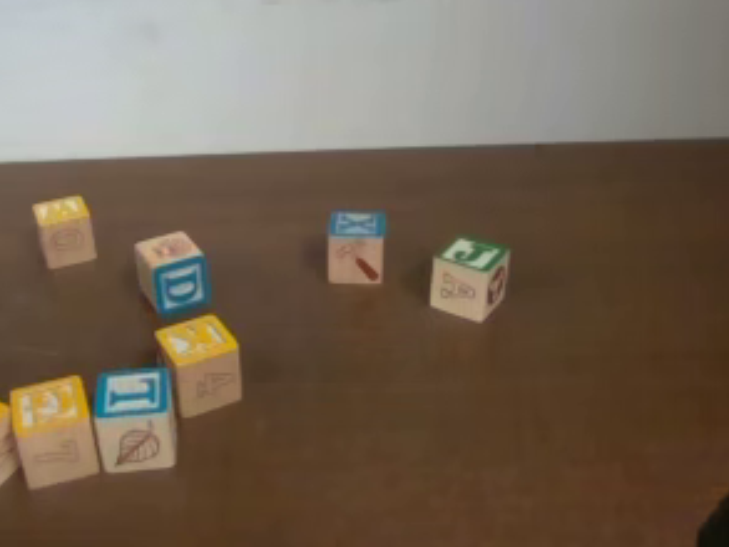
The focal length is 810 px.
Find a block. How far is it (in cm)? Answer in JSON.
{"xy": [53, 436], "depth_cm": 32.3}
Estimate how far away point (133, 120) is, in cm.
61.8
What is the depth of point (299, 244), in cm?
50.0
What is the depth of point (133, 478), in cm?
33.6
